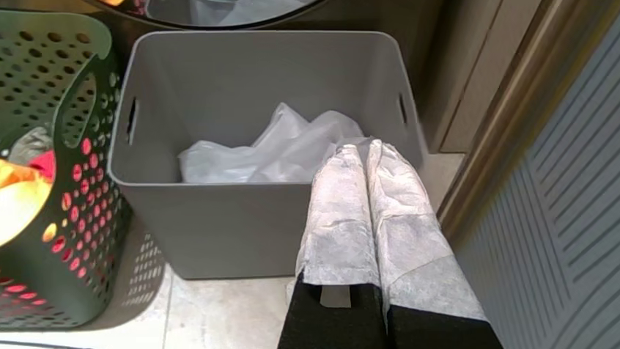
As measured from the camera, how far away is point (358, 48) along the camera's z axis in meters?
0.688

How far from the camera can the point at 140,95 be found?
2.119 feet

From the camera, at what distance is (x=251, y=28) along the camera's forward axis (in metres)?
0.665

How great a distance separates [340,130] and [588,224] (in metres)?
0.480

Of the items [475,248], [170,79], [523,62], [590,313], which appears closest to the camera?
[523,62]

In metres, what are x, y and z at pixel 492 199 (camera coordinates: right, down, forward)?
(0.177, 0.024, 0.455)

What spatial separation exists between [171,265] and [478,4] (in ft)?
1.926

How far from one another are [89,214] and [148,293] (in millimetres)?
195

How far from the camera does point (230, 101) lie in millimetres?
755

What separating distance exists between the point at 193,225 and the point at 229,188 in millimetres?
102

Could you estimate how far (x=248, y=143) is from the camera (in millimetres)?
825

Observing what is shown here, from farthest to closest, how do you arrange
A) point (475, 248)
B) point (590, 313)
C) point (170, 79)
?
1. point (170, 79)
2. point (475, 248)
3. point (590, 313)

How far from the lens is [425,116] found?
86.7 cm

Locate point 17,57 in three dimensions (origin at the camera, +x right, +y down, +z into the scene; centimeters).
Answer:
(-42.8, -17.1, 70.7)

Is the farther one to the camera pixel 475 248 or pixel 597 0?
pixel 475 248

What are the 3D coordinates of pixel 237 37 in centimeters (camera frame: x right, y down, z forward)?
(-9.9, -19.0, 66.6)

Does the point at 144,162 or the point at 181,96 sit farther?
the point at 181,96

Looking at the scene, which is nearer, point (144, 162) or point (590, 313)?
point (590, 313)

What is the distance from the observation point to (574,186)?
32.4 centimetres

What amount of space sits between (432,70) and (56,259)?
0.621 m

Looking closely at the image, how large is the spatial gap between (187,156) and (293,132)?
0.180 metres

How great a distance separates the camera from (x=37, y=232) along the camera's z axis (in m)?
0.501

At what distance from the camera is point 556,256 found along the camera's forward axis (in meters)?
0.346
